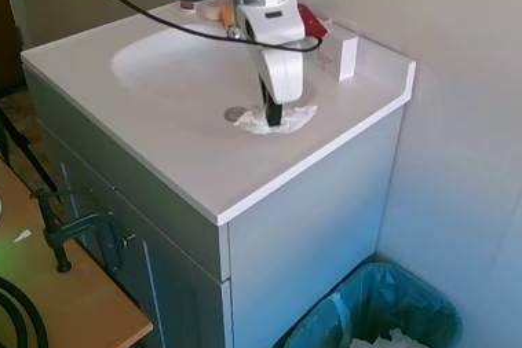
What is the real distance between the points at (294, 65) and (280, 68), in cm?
1.8
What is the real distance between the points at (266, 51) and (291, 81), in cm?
5.0
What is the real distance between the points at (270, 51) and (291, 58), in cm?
2.7
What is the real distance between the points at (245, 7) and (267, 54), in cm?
6.9
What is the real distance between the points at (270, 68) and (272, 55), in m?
0.015
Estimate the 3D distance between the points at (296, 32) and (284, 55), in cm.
3.2
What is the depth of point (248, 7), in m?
0.678
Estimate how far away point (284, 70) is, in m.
0.671
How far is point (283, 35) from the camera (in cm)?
65.5
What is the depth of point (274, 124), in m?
0.814
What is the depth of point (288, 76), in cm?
67.6
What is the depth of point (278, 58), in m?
0.664
